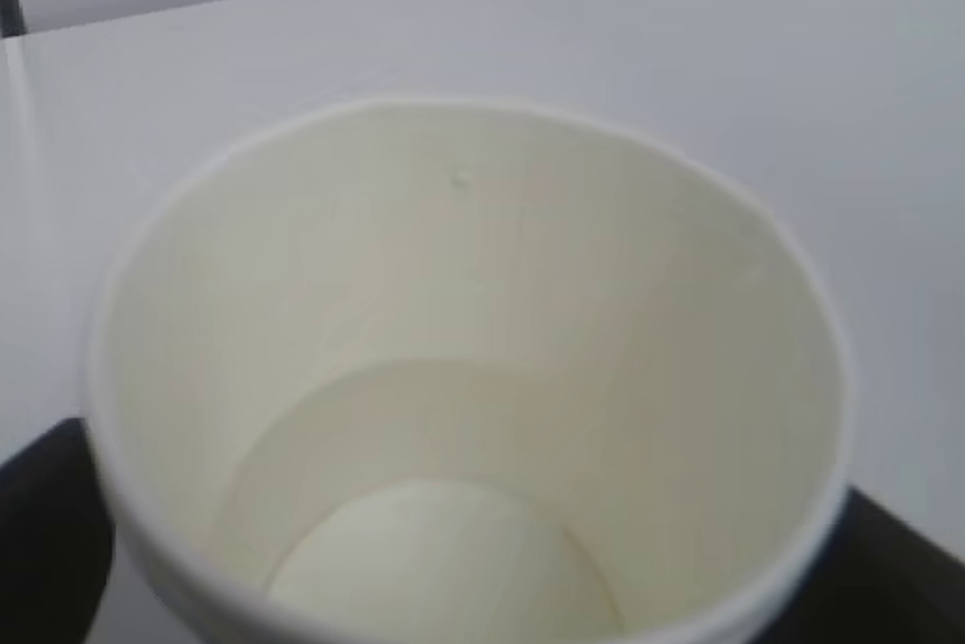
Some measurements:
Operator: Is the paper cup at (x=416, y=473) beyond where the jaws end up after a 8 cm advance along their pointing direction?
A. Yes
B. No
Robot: B.
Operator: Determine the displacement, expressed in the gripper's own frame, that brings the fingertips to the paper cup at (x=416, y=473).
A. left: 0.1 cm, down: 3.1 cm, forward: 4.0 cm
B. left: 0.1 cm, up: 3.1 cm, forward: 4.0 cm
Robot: A.
